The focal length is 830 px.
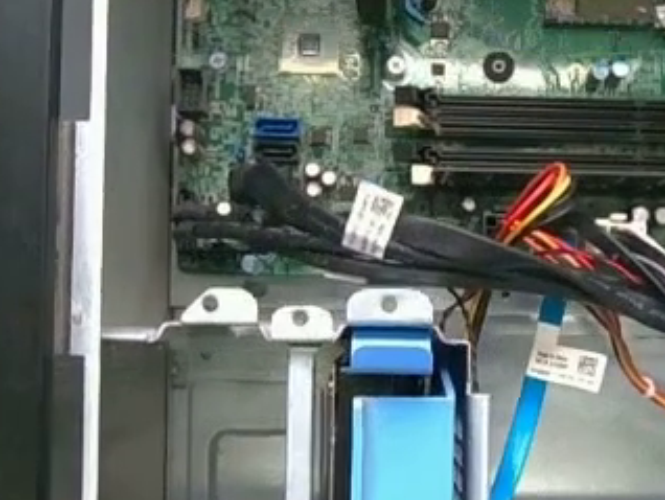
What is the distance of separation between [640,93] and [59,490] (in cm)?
25.0

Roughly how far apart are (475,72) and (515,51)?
17mm

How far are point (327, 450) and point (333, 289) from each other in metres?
0.147

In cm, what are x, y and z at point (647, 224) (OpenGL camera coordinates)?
(11.7, 0.9, -30.1)

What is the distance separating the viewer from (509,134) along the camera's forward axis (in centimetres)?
30.3

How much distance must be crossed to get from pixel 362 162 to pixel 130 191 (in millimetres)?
94

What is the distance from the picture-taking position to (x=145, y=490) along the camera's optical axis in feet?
0.935

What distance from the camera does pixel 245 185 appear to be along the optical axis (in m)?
0.271

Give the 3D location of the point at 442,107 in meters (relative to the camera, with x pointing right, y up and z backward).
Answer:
(0.040, 0.052, -0.304)

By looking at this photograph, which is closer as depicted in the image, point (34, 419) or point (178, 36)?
point (34, 419)

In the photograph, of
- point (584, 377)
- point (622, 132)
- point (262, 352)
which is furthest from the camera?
point (262, 352)

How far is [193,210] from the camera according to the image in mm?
284

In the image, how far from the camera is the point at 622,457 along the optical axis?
31.5cm

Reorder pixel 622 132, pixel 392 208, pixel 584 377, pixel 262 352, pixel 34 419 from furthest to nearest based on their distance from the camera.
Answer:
pixel 262 352 > pixel 622 132 > pixel 584 377 > pixel 392 208 > pixel 34 419

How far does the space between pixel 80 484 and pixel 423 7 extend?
221 mm

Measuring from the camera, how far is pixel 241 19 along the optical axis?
1.048 ft

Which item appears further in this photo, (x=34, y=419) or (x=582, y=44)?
(x=582, y=44)

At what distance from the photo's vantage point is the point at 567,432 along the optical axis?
0.317 metres

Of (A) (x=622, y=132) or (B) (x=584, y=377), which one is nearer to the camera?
(B) (x=584, y=377)

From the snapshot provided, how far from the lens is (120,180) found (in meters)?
0.242

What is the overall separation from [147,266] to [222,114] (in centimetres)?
7.1

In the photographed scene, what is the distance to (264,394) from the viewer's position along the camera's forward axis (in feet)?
1.053

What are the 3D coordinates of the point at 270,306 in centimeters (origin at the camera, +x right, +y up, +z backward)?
(-2.3, -2.2, -31.8)
